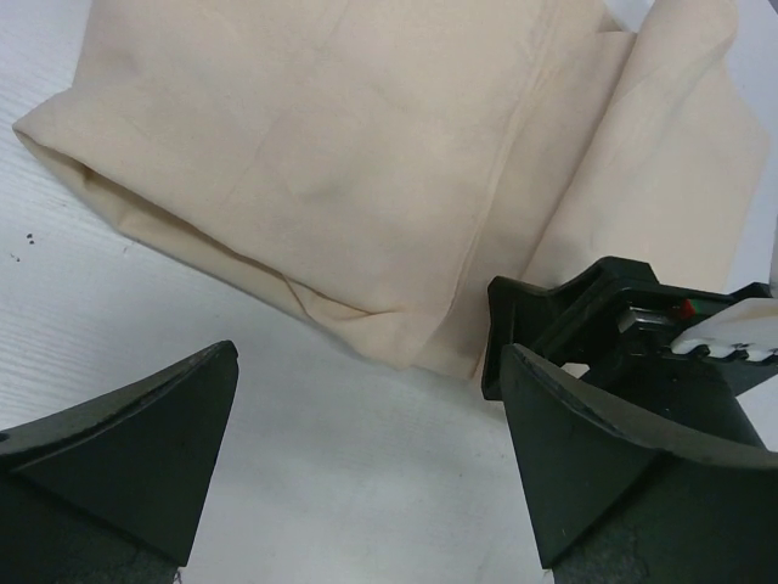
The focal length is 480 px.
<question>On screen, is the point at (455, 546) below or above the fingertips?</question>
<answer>Below.</answer>
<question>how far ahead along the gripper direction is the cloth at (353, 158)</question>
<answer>16.0 cm.</answer>
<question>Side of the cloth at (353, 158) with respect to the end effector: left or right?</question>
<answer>Left.</answer>
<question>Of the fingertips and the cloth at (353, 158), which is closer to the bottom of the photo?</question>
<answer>The fingertips.</answer>
